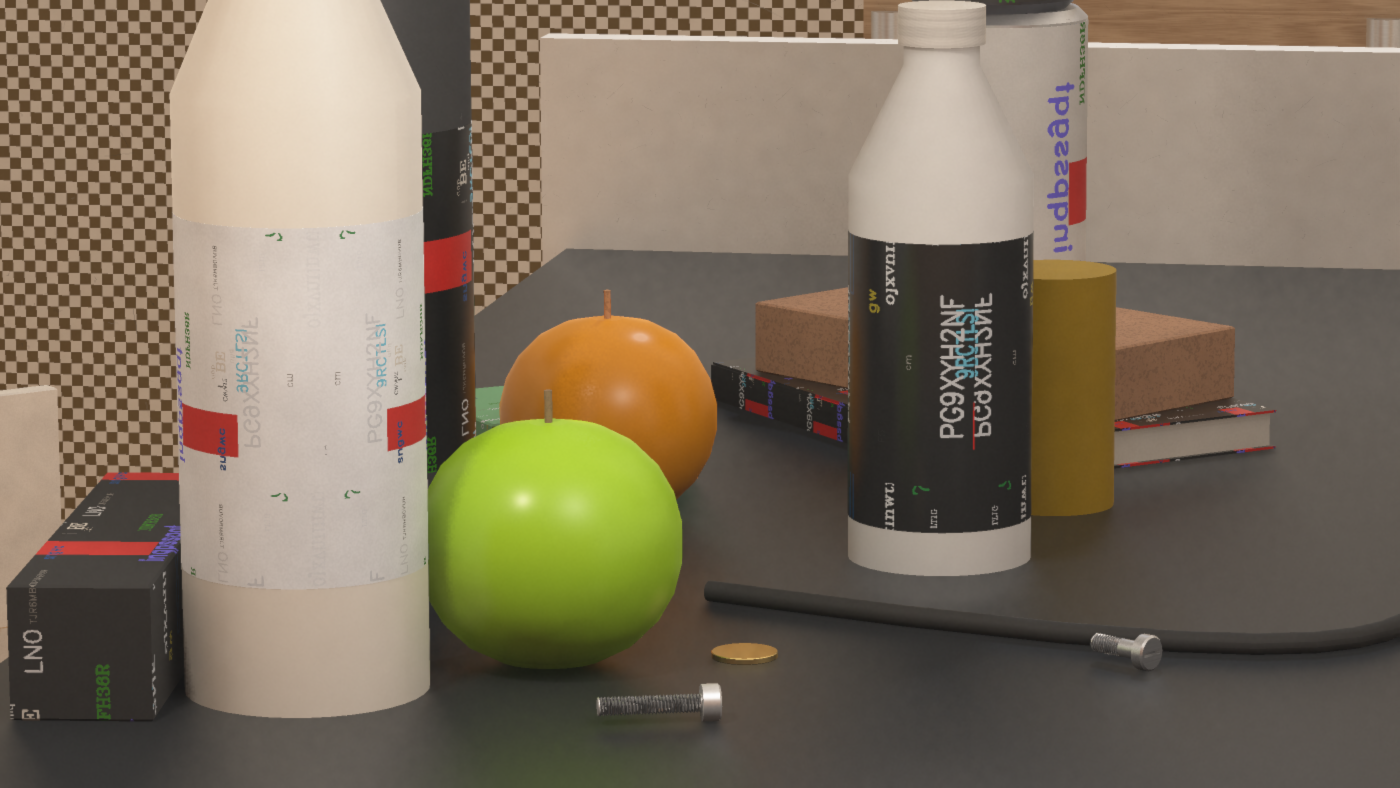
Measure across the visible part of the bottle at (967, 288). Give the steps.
Actual size ≈ 6.3 cm
Edge pixels: (848, 288), (1032, 288)
Size in pixels = 1032 − 848 = 184 px
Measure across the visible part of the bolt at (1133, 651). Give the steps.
Actual size ≈ 2.1 cm
Edge pixels: (1096, 651), (1161, 652)
Size in pixels = √((1161 − 1096)² + (652 − 651)²) = 65 px
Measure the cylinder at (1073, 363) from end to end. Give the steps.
Actual size ≈ 9.2 cm
Edge pixels: (1072, 515), (1075, 260)
Size in pixels = √((1075 − 1072)² + (515 − 260)²) = 255 px
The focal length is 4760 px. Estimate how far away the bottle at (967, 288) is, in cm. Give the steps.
Distance from the camera = focal length × actual size ÷ size in pixels = 4760 × 6.3 ÷ 184 = 163.0 cm
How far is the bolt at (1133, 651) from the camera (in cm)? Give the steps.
Distance from the camera = focal length × actual size ÷ size in pixels = 4760 × 2.1 ÷ 65 = 153.8 cm
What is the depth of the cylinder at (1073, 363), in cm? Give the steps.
Distance from the camera = focal length × actual size ÷ size in pixels = 4760 × 9.2 ÷ 255 = 171.7 cm
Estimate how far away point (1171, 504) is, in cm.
173.9
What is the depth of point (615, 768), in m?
1.385
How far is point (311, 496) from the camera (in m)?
1.431
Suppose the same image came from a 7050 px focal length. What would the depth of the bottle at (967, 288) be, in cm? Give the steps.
Distance from the camera = focal length × actual size ÷ size in pixels = 7050 × 6.3 ÷ 184 = 241.4 cm
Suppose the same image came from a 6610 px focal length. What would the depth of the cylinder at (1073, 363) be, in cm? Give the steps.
Distance from the camera = focal length × actual size ÷ size in pixels = 6610 × 9.2 ÷ 255 = 238.5 cm
